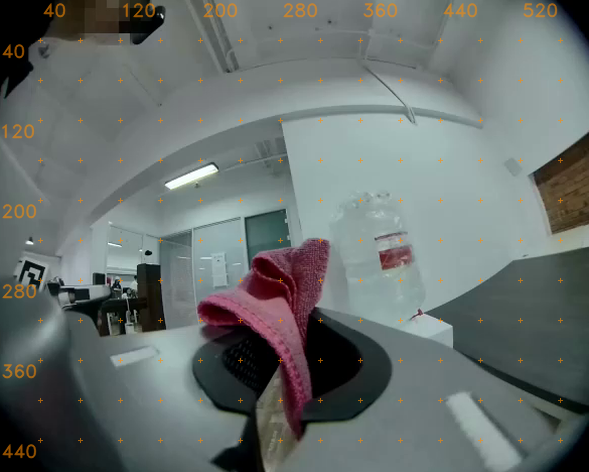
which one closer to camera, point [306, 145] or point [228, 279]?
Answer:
point [306, 145]
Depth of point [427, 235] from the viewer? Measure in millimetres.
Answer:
660 mm
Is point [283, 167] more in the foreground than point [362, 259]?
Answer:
no
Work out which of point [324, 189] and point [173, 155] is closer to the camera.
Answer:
point [324, 189]
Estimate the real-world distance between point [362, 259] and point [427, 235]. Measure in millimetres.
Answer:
553 mm
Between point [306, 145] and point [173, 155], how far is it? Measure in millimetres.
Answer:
1086 mm
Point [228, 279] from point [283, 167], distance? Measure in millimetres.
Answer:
2413 mm
